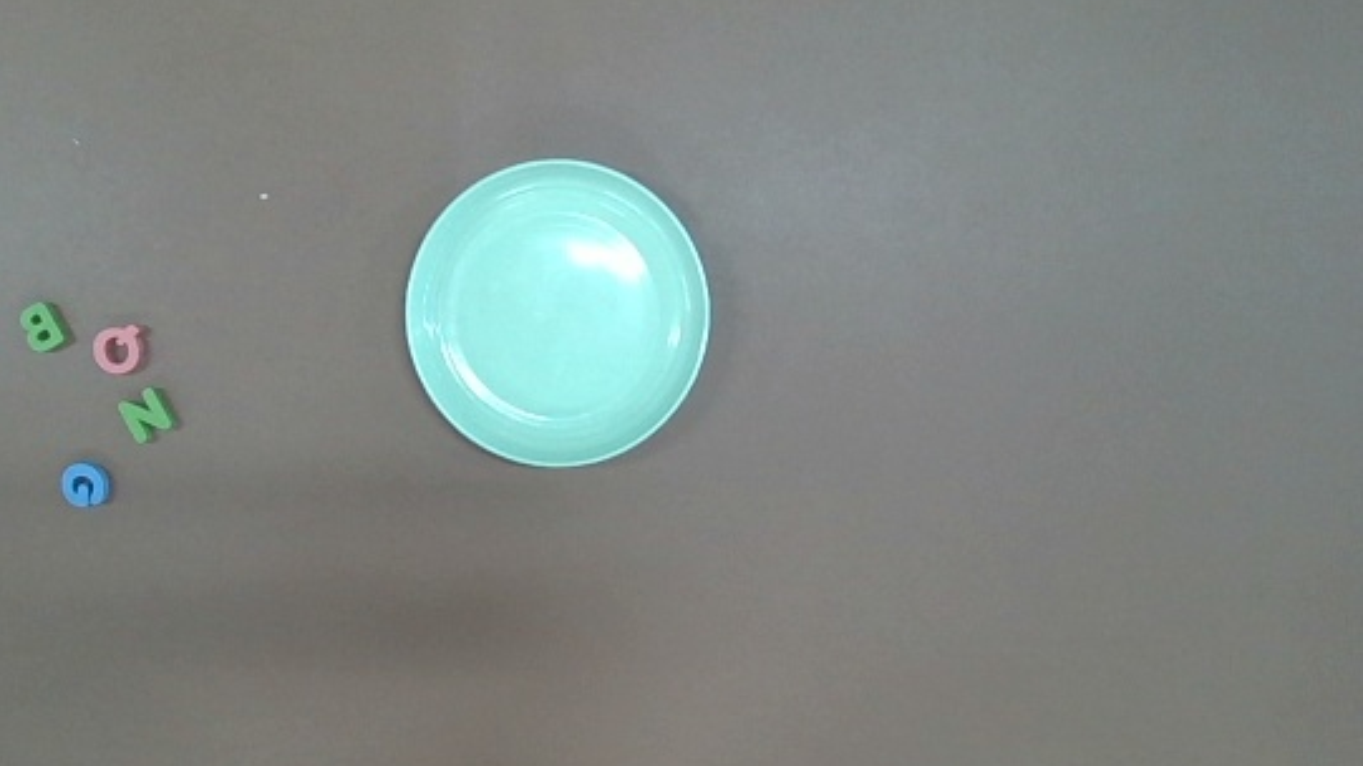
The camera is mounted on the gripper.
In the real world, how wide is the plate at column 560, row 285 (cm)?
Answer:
19.7
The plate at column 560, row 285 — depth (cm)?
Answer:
65.0
